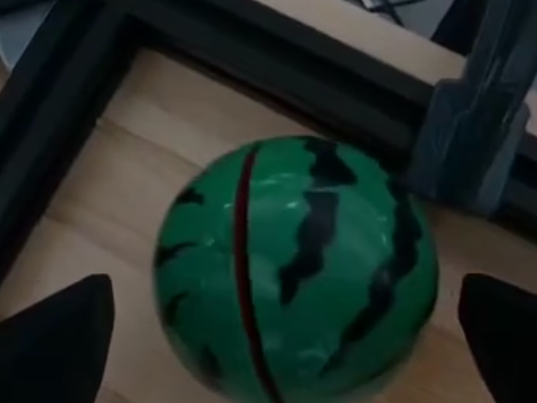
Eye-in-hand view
Input: On a mirror-reversed display of this view, which side of the striped green toy watermelon at <291, 277> would the grey clamp at <477, 114> show up on, left or right?
Output: Left
Input: After a horizontal flip of this photo, the grey clamp at <477, 114> would be on which side of the gripper: right or left?
Output: Left
